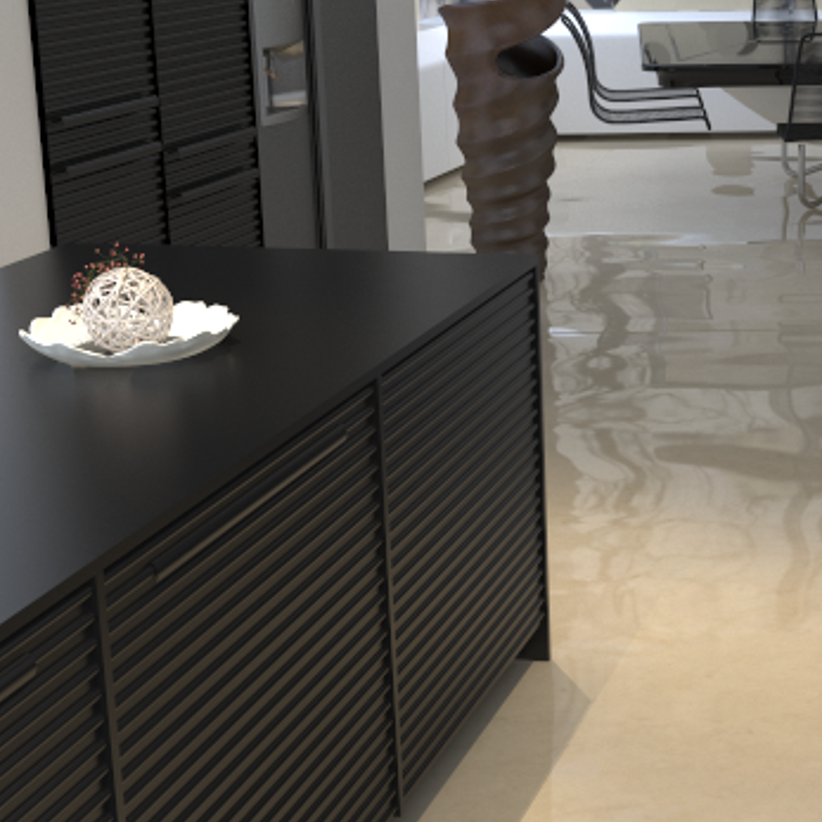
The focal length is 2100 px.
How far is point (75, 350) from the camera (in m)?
3.34
